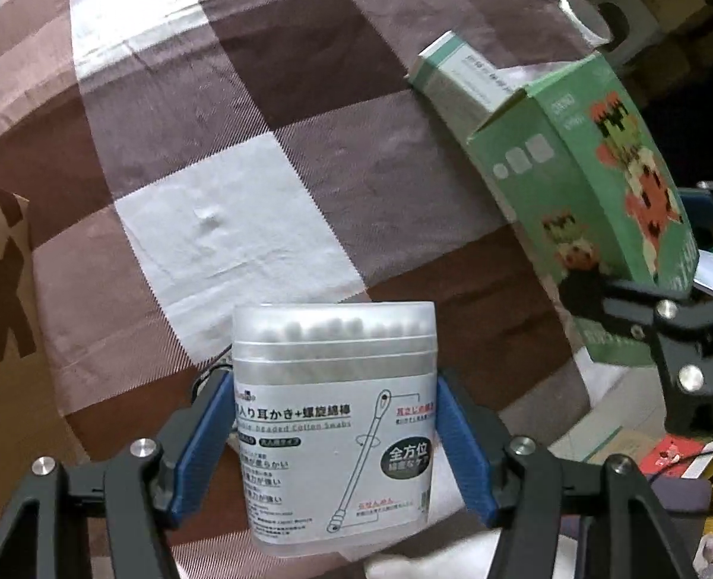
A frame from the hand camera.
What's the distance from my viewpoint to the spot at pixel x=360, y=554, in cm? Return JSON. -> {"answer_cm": 19.6}
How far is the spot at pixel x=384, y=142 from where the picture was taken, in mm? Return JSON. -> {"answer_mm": 208}
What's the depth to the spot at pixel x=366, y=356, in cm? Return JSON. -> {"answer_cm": 10.7}
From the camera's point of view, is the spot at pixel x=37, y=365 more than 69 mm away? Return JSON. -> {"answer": true}
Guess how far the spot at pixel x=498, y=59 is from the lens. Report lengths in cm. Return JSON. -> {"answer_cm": 22.9}
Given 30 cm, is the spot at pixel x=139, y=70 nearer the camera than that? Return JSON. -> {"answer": true}
